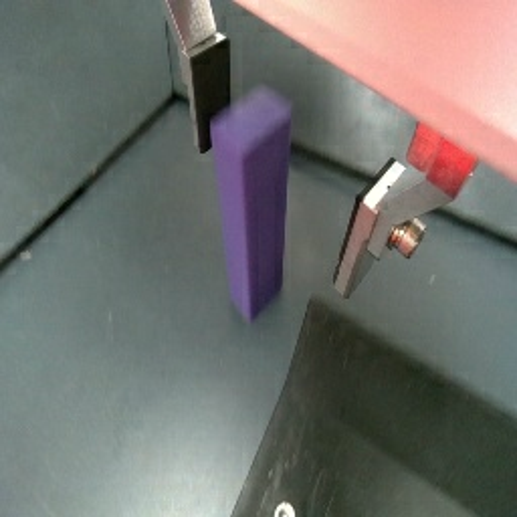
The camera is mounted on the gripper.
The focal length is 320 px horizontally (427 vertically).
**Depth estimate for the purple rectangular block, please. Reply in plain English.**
12.8 centimeters, roughly.

